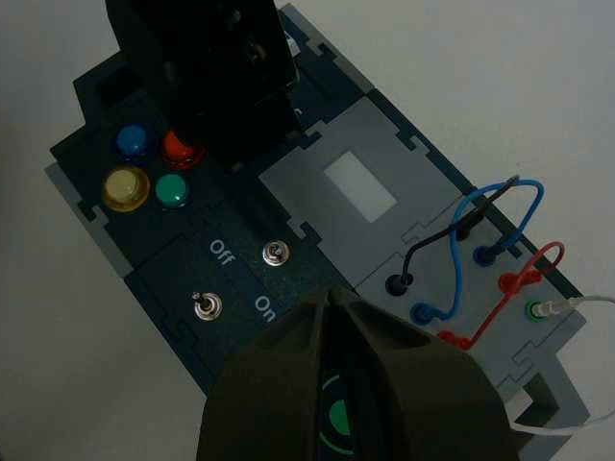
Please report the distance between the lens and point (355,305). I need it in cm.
11.9 cm.
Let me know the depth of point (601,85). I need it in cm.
39.3 cm.
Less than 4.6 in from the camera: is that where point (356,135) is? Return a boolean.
False
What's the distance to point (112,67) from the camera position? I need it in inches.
11.8 in.
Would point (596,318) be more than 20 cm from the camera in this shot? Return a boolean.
True
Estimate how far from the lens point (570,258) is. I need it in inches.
13.8 in.
